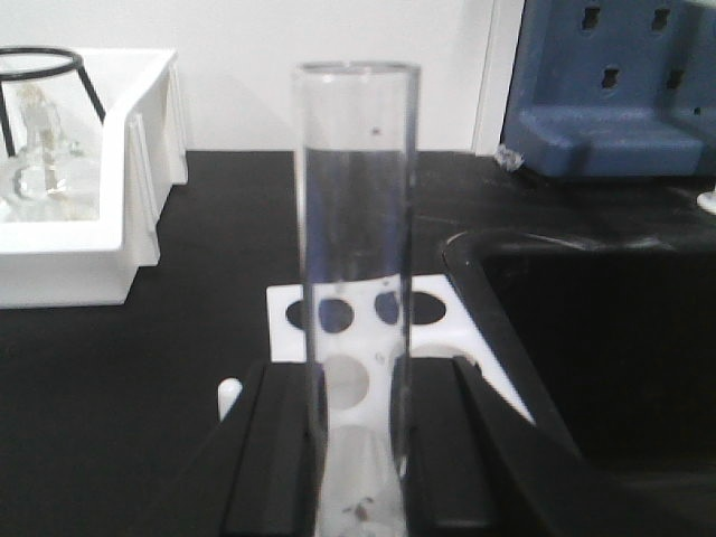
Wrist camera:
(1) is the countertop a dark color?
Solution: yes, it's black
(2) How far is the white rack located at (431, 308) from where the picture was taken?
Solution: 353 millimetres
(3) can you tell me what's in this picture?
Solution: a clear tube is held up close to the camera over a black lab-style counter, with a white holder with round holes behind it, a white tray on the left, and a dark sink and a blue plastic piece on the right.
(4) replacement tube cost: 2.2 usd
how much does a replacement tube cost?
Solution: a replacement tube costs 2.2 usd.
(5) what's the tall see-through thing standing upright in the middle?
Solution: a clear tube
